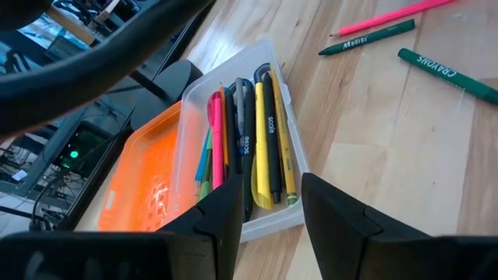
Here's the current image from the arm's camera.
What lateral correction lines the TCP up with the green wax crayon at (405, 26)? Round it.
right: 13 cm
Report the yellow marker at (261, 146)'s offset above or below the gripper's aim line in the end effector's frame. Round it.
down: 3 cm
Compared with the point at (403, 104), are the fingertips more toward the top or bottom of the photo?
bottom
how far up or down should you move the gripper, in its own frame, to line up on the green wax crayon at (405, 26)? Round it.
up: 8 cm
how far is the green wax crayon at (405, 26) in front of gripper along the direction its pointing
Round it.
15 cm
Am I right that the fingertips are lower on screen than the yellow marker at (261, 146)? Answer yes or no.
yes
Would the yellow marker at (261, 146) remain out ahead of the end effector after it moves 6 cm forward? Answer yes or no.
yes
